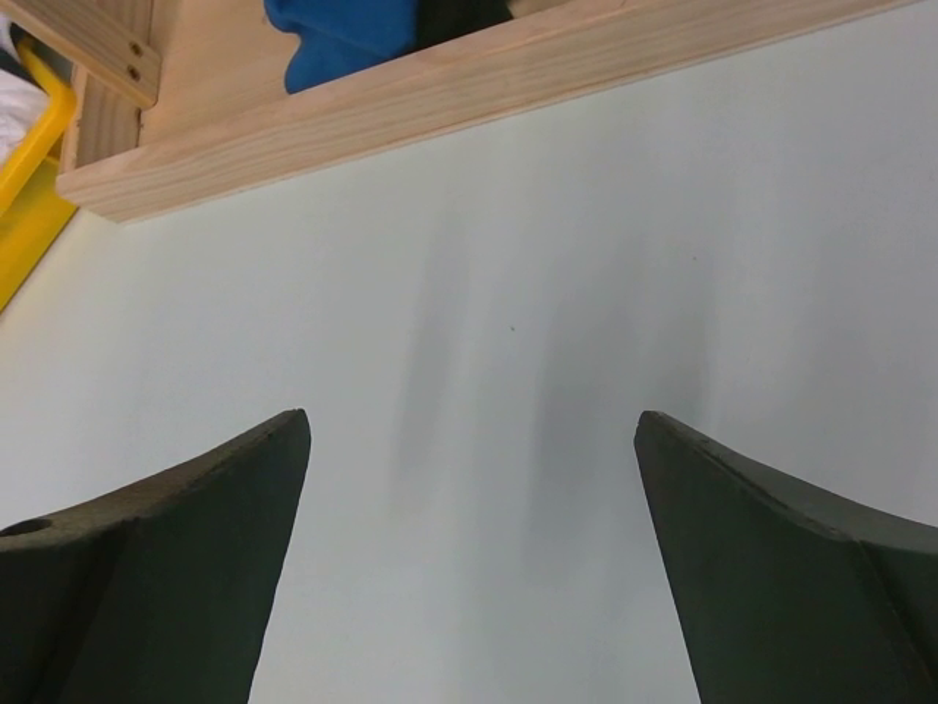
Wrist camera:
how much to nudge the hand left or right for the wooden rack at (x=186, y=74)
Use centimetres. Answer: left 22.6 centimetres
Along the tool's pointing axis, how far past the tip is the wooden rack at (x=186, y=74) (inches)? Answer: 14.7 inches
